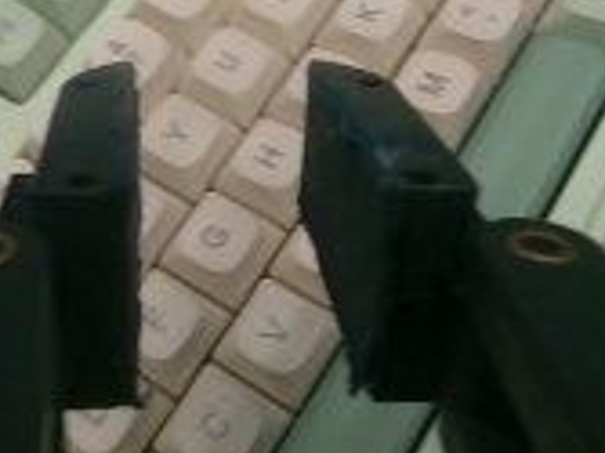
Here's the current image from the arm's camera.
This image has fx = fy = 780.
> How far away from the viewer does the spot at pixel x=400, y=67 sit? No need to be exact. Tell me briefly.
0.16 meters or so.
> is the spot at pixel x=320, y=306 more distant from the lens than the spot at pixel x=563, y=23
No
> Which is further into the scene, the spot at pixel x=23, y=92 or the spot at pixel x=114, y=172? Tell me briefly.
Farther: the spot at pixel x=23, y=92
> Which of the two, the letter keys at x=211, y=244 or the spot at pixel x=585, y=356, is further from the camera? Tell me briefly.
I think the letter keys at x=211, y=244.
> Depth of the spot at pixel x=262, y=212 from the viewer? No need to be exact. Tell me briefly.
It's about 0.15 meters away.
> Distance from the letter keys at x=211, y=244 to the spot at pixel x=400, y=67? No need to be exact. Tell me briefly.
The distance is about 0.05 meters.
